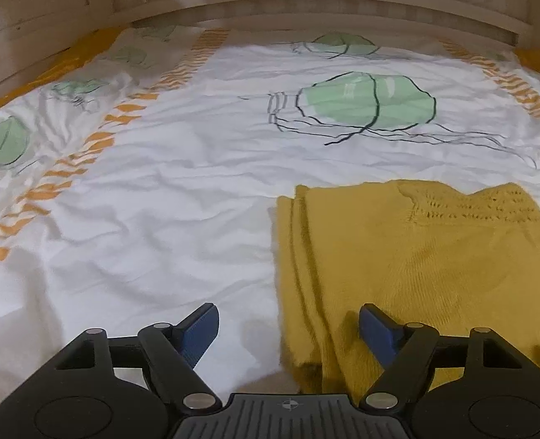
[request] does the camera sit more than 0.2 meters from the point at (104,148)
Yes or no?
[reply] Yes
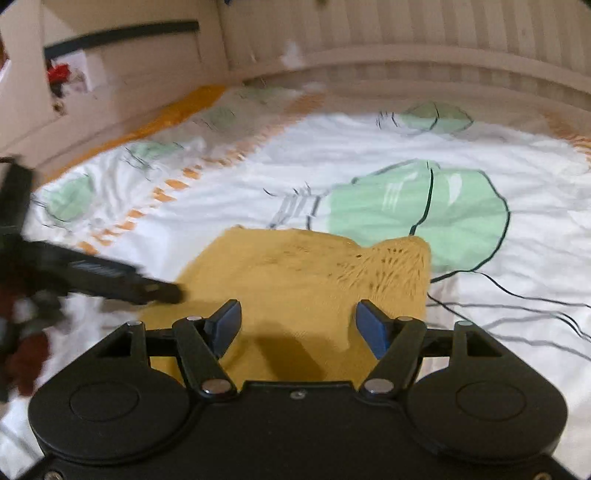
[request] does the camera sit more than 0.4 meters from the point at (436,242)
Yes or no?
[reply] No
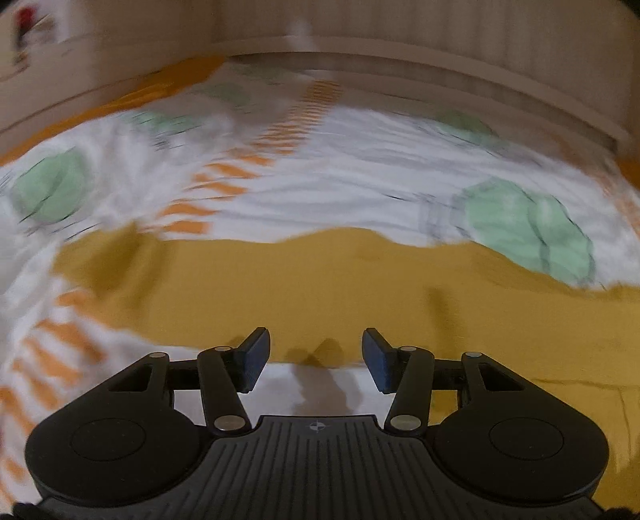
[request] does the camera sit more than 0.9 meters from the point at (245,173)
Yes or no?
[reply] No
